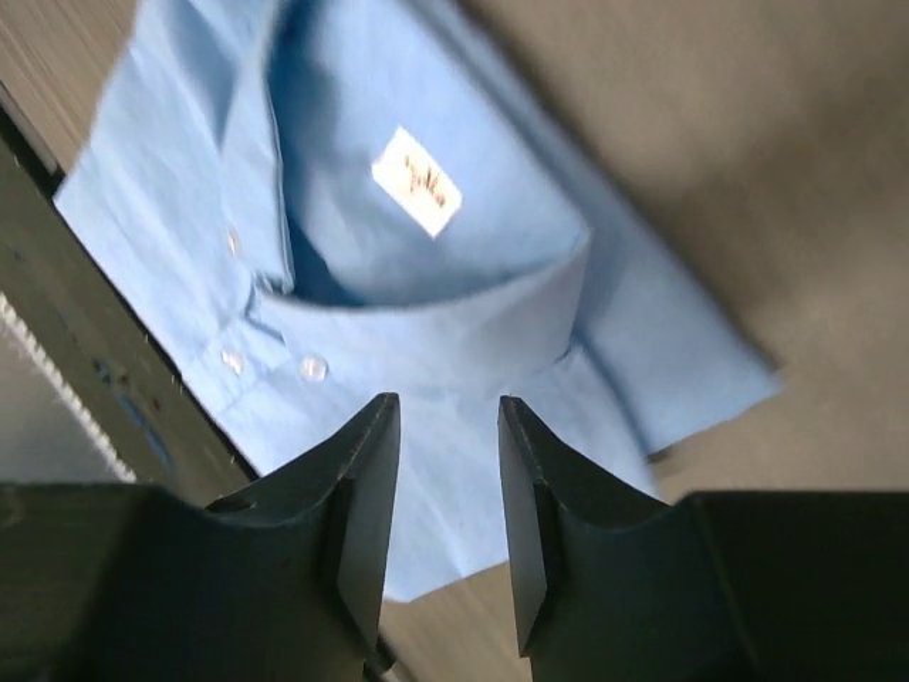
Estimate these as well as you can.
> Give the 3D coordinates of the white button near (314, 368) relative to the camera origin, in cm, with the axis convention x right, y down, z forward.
(-6.0, 1.2, 23.7)
